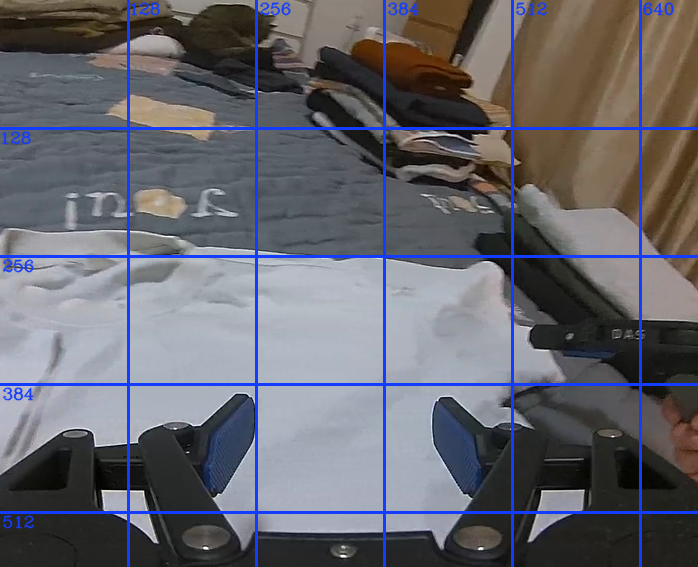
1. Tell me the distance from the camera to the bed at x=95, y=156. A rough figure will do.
52 cm
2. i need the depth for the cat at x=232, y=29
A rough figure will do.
138 cm
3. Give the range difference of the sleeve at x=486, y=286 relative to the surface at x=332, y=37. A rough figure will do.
-141 cm
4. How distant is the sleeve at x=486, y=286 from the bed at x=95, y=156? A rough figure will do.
51 cm
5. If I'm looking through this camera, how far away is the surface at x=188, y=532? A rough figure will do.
6 cm
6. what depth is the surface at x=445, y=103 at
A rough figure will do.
87 cm
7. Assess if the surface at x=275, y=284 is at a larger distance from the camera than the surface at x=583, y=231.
no
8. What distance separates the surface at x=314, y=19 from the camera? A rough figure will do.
181 cm
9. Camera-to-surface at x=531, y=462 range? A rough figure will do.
8 cm
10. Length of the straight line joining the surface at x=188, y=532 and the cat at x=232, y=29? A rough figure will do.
165 cm
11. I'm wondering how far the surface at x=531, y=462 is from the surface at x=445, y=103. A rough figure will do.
89 cm
